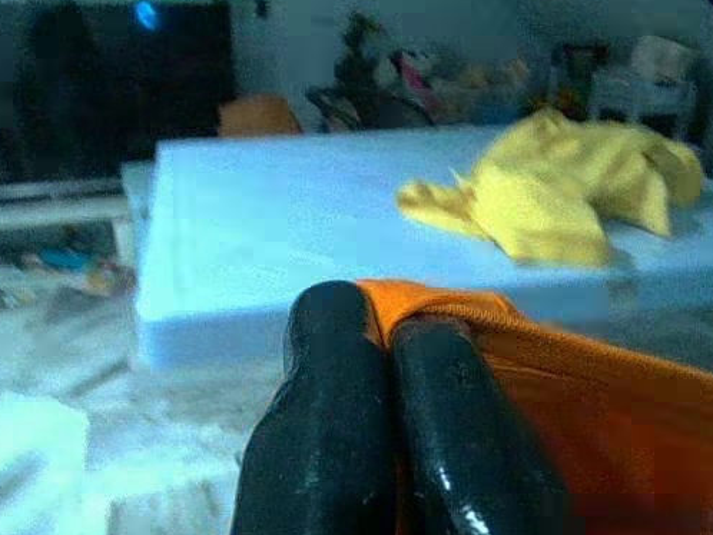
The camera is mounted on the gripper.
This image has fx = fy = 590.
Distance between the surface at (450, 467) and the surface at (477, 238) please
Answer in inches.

20.3 in

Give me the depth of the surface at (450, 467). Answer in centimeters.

6.0 cm

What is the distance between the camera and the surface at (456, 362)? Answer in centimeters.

7.2 cm

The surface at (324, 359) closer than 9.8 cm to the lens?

yes

